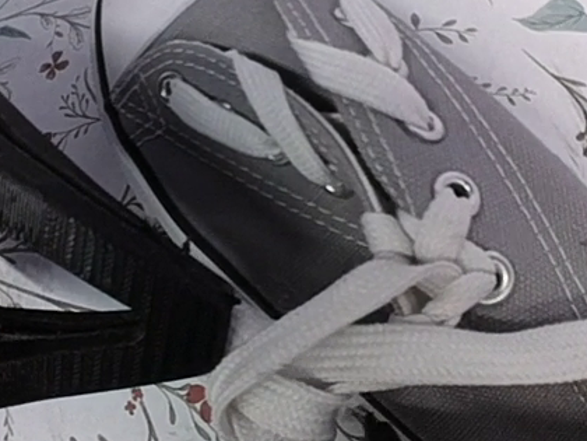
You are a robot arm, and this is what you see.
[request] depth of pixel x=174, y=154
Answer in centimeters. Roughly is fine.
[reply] 12 centimeters
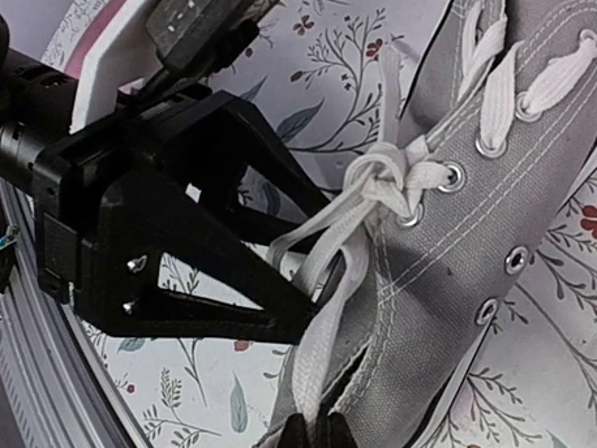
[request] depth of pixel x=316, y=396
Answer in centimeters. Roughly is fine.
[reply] 10 centimeters
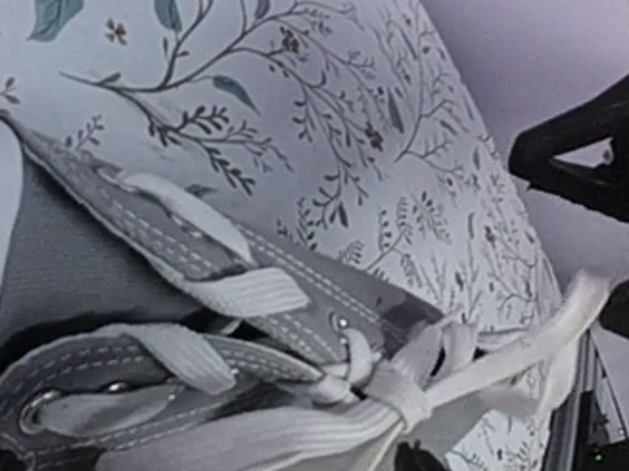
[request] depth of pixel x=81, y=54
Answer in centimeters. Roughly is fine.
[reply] 19 centimeters
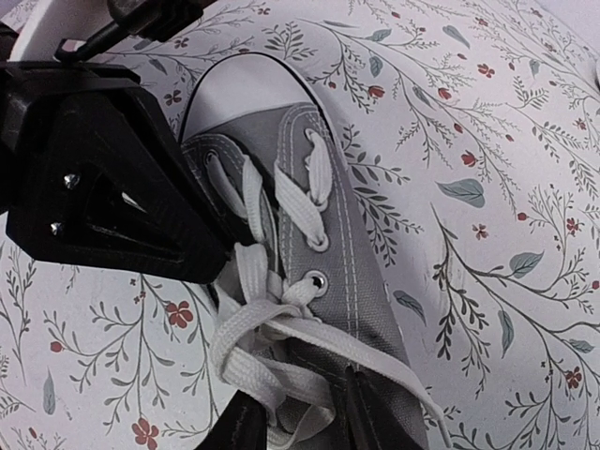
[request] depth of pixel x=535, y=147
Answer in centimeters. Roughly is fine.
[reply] 19 centimeters
